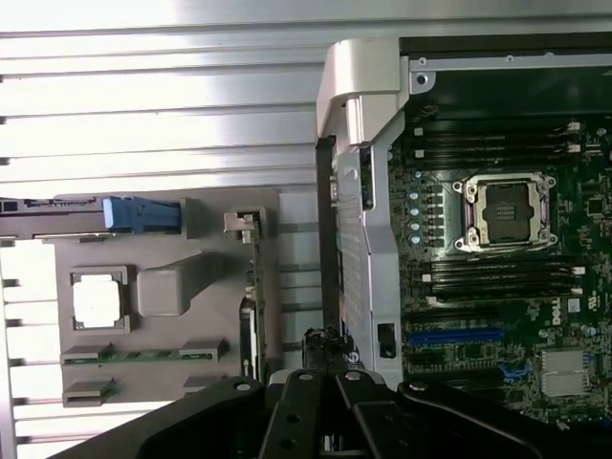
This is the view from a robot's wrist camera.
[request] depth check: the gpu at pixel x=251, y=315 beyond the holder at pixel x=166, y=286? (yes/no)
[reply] Yes.
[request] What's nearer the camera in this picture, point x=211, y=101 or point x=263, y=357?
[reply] Point x=263, y=357.
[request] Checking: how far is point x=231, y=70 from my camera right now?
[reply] 14.5 inches.
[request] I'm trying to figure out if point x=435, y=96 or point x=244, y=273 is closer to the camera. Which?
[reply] Point x=435, y=96.
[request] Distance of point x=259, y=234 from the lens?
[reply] 12.9 inches.
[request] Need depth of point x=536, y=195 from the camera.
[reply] 14.1 inches.
